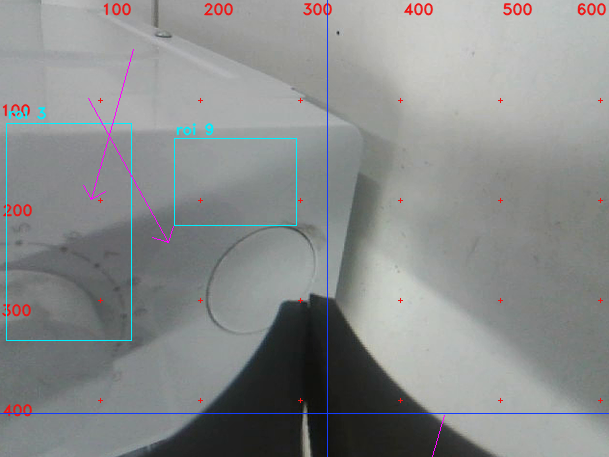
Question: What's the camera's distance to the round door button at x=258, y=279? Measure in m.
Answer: approx. 0.149 m

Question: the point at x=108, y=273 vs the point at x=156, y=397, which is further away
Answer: the point at x=156, y=397

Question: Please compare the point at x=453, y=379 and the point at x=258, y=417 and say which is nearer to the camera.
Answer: the point at x=258, y=417

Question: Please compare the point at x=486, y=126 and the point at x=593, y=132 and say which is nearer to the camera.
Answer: the point at x=593, y=132

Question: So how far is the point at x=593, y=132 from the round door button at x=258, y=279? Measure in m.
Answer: approx. 0.083 m

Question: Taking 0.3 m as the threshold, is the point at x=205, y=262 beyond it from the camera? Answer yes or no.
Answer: no

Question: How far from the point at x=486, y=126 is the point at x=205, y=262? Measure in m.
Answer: approx. 0.071 m

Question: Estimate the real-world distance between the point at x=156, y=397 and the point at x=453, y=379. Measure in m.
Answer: approx. 0.075 m

